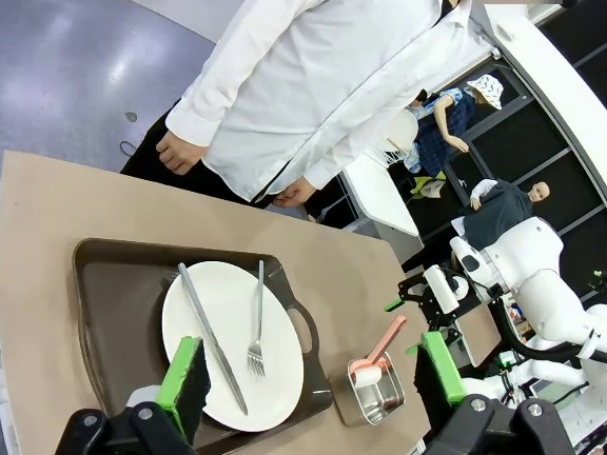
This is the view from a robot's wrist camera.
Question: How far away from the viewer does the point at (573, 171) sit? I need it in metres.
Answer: 3.72

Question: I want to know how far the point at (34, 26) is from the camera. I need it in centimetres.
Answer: 151

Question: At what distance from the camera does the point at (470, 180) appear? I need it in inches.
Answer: 179

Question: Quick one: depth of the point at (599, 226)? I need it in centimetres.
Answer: 344

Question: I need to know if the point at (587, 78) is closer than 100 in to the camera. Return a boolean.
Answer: false

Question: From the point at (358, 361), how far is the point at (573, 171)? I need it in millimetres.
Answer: 4449

